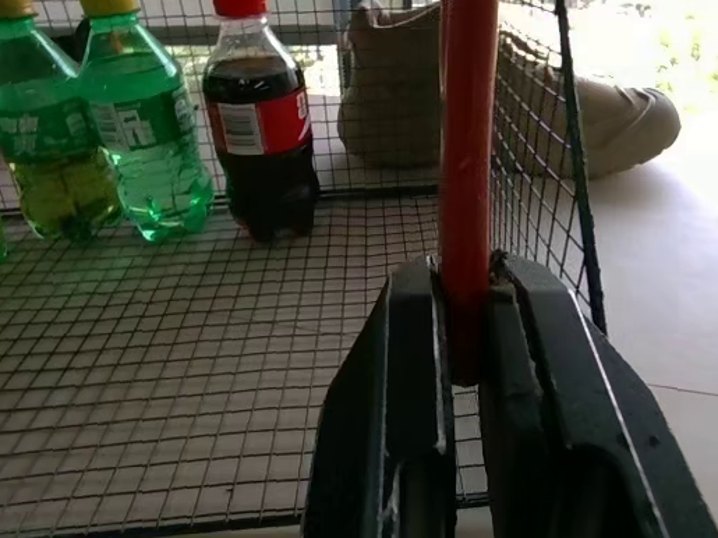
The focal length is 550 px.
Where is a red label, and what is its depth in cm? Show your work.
Location: (268, 127)
Endpoints: (212, 130), (309, 118)
Span in the image = √((309 - 212)² + (130 - 118)²) = 98 px
True span ≈ 5.7 cm
Depth = focal length · true span / span in the image = 550 · 5.7 / 98 = 32.0 cm
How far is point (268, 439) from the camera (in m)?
0.230
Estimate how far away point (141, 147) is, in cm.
33.0
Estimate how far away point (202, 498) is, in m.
0.207
